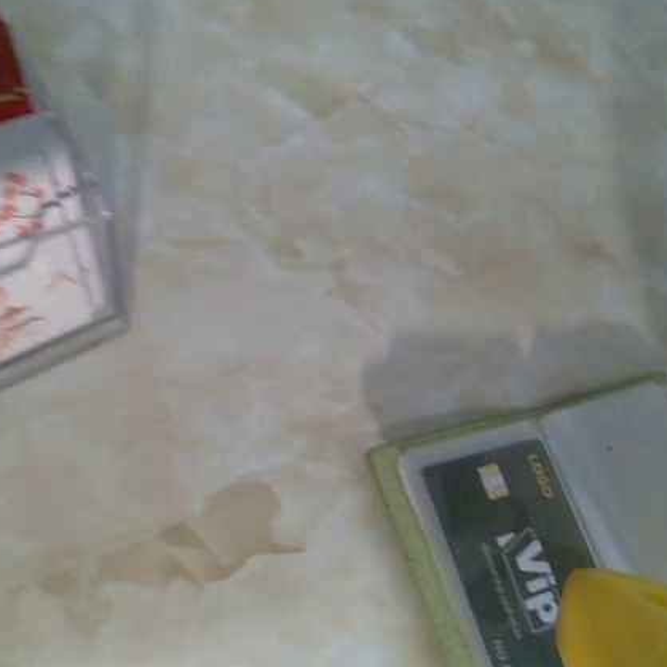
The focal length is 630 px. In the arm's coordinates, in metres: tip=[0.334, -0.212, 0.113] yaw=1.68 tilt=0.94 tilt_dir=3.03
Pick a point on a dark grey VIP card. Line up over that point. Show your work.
Dark grey VIP card: at (501, 508)
Where the gripper would land: (146, 632)
Offset right in the image ≈ 0.113 m
Offset up in the image ≈ 0.041 m
Image right, in the arm's axes = (cos(yaw), sin(yaw)) = (cos(1.68), sin(1.68)) = (-0.109, 0.994)
Image up, in the arm's axes = (-sin(yaw), cos(yaw)) = (-0.994, -0.109)
Move = offset right × image right + offset up × image up = 0.113 × (-0.109, 0.994) + 0.041 × (-0.994, -0.109) = (-0.053, 0.108) m
Goal = tip + move = (0.334, -0.212) + (-0.053, 0.108) = (0.281, -0.104) m
Length of the move = √((-0.053)² + 0.108²) = 0.120 m
Lined up already (within 0.02 m)? 0.120 ≥ 0.02, so no
